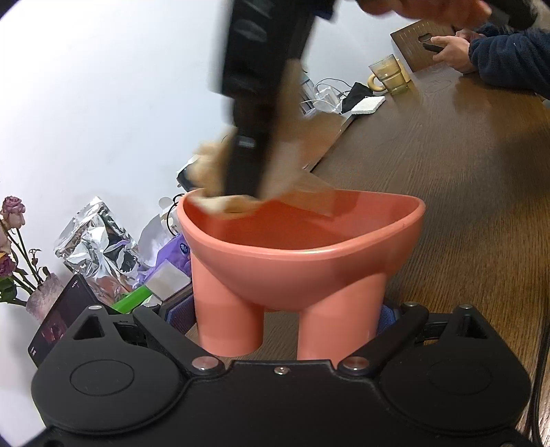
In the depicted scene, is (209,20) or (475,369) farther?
(209,20)

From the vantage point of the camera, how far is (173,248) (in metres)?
0.55

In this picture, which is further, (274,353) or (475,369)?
(274,353)

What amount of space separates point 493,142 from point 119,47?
106.5cm

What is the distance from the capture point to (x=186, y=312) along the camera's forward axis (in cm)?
11.1

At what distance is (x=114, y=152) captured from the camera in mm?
648

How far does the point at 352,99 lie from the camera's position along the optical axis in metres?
0.76

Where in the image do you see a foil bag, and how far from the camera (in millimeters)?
(96, 236), 569 millimeters

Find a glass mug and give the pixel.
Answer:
(388, 74)

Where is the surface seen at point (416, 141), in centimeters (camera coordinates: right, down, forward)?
(20.3, -12.8, 33.7)

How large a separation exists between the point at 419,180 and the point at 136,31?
1.05 metres

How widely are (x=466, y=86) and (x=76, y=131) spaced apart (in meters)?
1.03

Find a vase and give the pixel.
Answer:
[44, 297]

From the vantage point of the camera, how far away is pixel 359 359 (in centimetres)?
6.1

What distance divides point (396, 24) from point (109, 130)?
5.252 ft

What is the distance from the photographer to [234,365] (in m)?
0.06

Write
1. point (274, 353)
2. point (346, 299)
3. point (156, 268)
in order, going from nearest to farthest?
1. point (346, 299)
2. point (274, 353)
3. point (156, 268)

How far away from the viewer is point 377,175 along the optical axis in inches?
13.41

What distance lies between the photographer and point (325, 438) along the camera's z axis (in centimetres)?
3.6

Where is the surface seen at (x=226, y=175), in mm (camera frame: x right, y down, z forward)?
(-32, -29, 145)

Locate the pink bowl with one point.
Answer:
[302,248]

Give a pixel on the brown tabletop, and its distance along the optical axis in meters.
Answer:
[447,192], 0.218 meters
